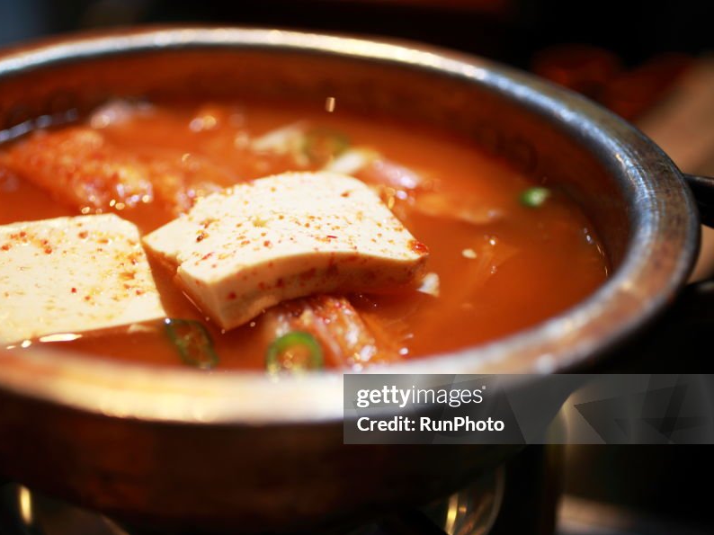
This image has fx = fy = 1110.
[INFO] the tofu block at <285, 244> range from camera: 0.259 m
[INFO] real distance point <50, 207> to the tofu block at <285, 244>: 0.087 m
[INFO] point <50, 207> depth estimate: 0.316 m
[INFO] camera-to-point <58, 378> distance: 0.196 m
